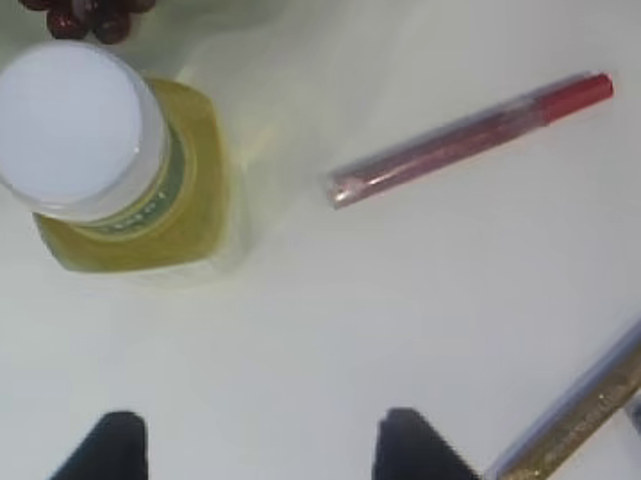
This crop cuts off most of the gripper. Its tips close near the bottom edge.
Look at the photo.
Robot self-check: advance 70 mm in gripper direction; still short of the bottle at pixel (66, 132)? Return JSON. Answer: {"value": true}
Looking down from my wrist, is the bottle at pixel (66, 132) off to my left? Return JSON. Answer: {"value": true}
